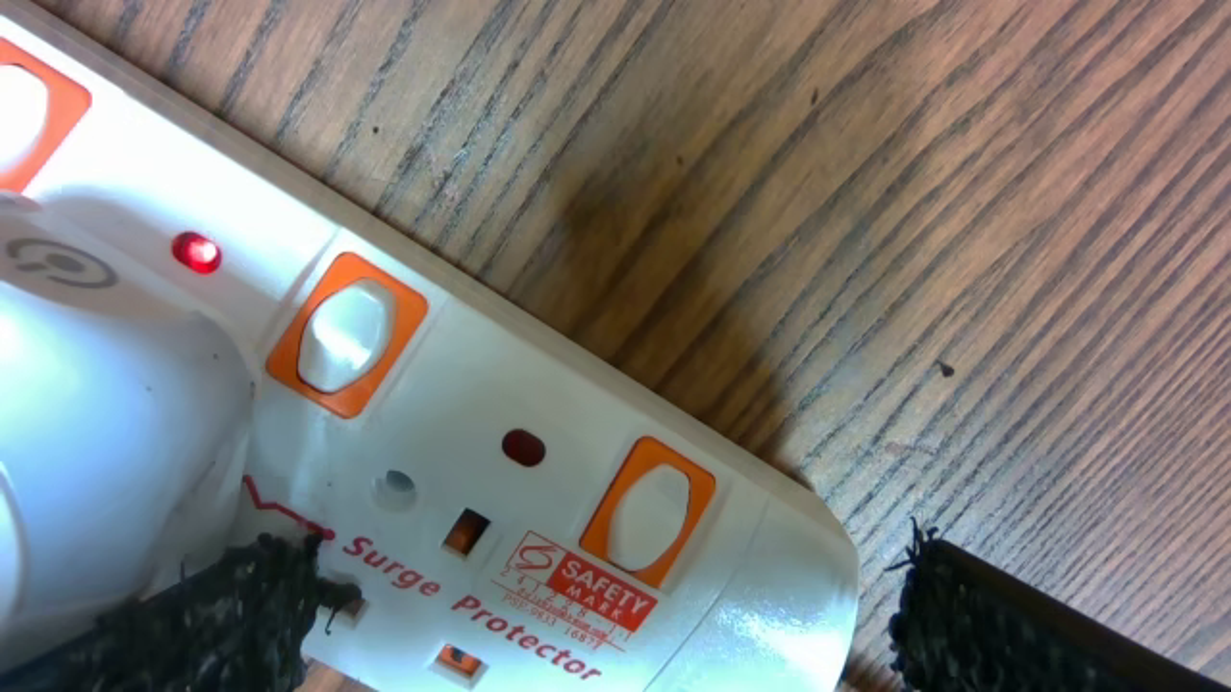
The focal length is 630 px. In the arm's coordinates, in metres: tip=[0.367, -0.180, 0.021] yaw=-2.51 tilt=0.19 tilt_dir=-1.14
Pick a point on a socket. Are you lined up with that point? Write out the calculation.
Socket: at (576, 462)
Going straight down, the gripper lands at: (607, 547)
Gap right in the picture ≈ -0.005 m
Gap up in the picture ≈ 0.014 m
Picture right, in the arm's axes = (cos(yaw), sin(yaw)) = (cos(-2.51), sin(-2.51)) = (-0.807, -0.590)
Picture up, in the arm's axes = (-sin(yaw), cos(yaw)) = (0.590, -0.807)
Move = gap right × picture right + gap up × picture up = -0.005 × (-0.807, -0.590) + 0.014 × (0.590, -0.807) = (0.012, -0.008) m
Goal = tip + move = (0.367, -0.180) + (0.012, -0.008) = (0.379, -0.188) m
Length of the move = √(0.012² + (-0.008)²) = 0.014 m
Lined up (within 0.02 m)? 0.014 < 0.02, so yes
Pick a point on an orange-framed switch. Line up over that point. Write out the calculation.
Orange-framed switch: at (347, 331)
Going straight down, the gripper lands at: (607, 547)
Gap right in the picture ≈ -0.040 m
Gap up in the picture ≈ 0.035 m
Picture right, in the arm's axes = (cos(yaw), sin(yaw)) = (cos(-2.51), sin(-2.51)) = (-0.807, -0.590)
Picture up, in the arm's axes = (-sin(yaw), cos(yaw)) = (0.590, -0.807)
Move = gap right × picture right + gap up × picture up = -0.040 × (-0.807, -0.590) + 0.035 × (0.590, -0.807) = (0.053, -0.005) m
Goal = tip + move = (0.367, -0.180) + (0.053, -0.005) = (0.420, -0.185) m
Length of the move = √(0.053² + (-0.005)²) = 0.053 m
Lined up to begin with (within 0.02 m)? 0.053 ≥ 0.02, so no
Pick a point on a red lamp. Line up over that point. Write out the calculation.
Red lamp: at (197, 250)
Going straight down, the gripper lands at: (607, 547)
Gap right in the picture ≈ -0.060 m
Gap up in the picture ≈ 0.047 m
Picture right, in the arm's axes = (cos(yaw), sin(yaw)) = (cos(-2.51), sin(-2.51)) = (-0.807, -0.590)
Picture up, in the arm's axes = (-sin(yaw), cos(yaw)) = (0.590, -0.807)
Move = gap right × picture right + gap up × picture up = -0.060 × (-0.807, -0.590) + 0.047 × (0.590, -0.807) = (0.076, -0.003) m
Goal = tip + move = (0.367, -0.180) + (0.076, -0.003) = (0.443, -0.183) m
Length of the move = √(0.076² + (-0.003)²) = 0.076 m
Lined up to begin with (within 0.02 m)? 0.076 ≥ 0.02, so no
